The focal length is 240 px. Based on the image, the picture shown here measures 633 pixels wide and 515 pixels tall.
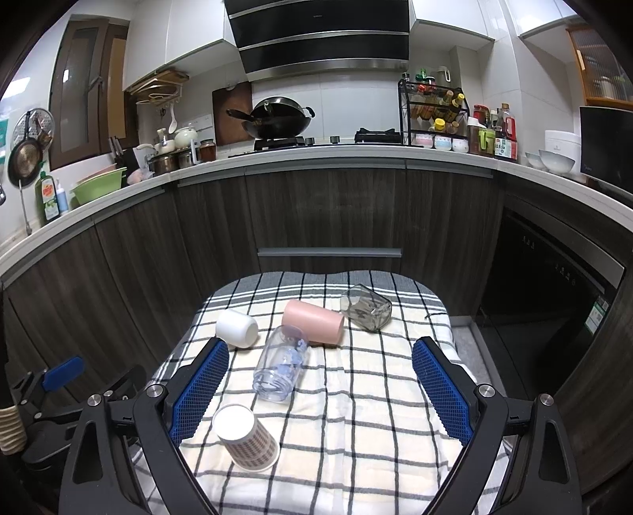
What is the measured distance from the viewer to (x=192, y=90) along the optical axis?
1.096m

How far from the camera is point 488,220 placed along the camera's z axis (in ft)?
2.565

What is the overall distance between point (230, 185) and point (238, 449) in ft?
2.940

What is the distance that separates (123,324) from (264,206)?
2.338ft

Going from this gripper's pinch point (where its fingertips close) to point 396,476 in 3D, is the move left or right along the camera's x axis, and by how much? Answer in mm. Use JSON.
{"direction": "right", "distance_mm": 97}

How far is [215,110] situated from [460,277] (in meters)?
1.651

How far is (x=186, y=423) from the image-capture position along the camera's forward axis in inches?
2.63

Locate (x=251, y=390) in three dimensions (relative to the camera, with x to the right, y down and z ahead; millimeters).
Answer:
(-115, 197, 364)

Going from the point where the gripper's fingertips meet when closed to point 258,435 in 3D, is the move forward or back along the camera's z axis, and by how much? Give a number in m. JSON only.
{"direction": "forward", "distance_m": 0.096}

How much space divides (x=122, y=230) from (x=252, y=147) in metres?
0.935

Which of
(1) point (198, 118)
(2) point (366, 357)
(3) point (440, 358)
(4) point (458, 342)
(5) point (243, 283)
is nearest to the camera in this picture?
(3) point (440, 358)

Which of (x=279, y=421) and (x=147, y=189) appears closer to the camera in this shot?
(x=279, y=421)

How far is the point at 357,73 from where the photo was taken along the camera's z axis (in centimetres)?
101.1

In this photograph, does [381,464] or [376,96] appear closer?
[381,464]

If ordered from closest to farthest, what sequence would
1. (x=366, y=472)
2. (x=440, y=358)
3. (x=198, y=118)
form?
1. (x=440, y=358)
2. (x=366, y=472)
3. (x=198, y=118)

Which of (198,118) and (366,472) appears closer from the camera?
(366,472)

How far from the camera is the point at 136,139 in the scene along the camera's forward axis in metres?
1.129

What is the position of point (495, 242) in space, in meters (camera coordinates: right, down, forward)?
(0.706, -0.120, 0.792)

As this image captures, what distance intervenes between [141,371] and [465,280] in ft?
3.629

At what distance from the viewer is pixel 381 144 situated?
83.5 centimetres

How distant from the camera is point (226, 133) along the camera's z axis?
1.256 m

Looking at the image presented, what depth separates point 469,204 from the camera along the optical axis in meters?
0.772

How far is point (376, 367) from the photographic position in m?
0.395

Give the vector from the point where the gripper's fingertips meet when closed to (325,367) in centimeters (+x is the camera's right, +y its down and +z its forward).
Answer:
(0.9, 13.0, 27.6)

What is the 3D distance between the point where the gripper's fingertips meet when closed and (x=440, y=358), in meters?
0.064

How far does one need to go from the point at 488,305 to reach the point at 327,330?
82.9 centimetres

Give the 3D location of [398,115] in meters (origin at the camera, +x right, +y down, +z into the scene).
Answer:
(0.440, -0.877, 1.107)
